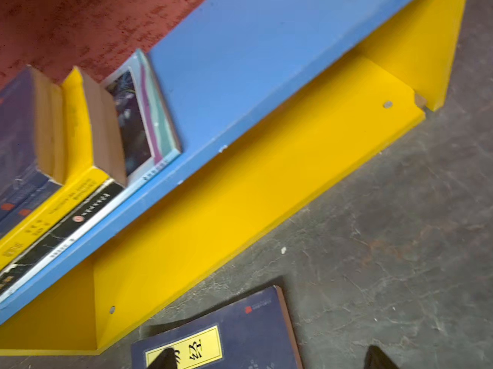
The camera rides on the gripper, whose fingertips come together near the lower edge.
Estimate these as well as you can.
State the distance between the gripper fingertips and the yellow book at pixel (95, 154).
Answer: 17.6 cm
How far ahead, along the approach direction, is the navy book at pixel (2, 159) from the gripper fingers?
Answer: 13.1 cm
Is the navy book at pixel (2, 159) on the gripper's right or left side?
Answer: left
